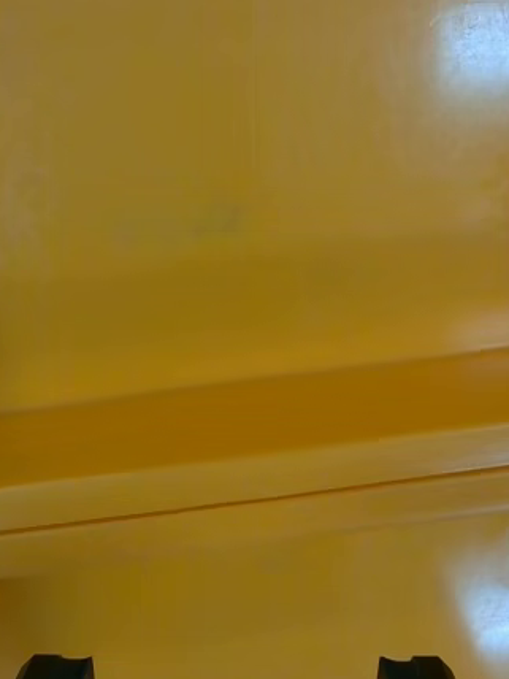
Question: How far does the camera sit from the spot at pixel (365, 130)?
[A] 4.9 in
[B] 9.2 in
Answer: B

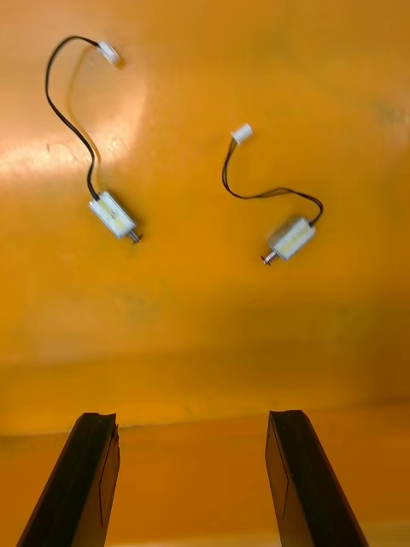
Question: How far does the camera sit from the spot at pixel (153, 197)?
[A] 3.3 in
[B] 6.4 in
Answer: B

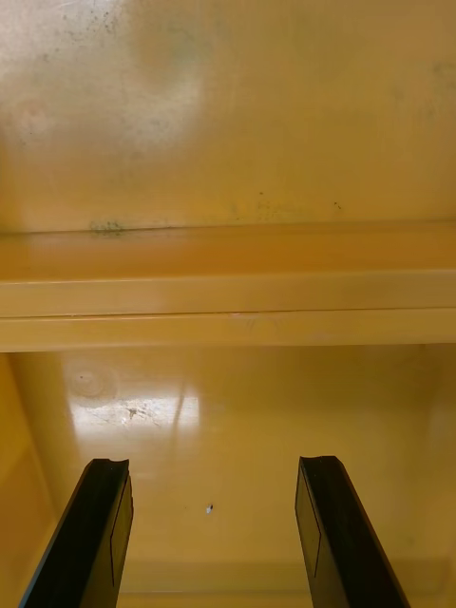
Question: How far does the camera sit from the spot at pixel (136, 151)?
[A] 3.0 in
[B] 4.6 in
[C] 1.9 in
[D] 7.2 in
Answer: D

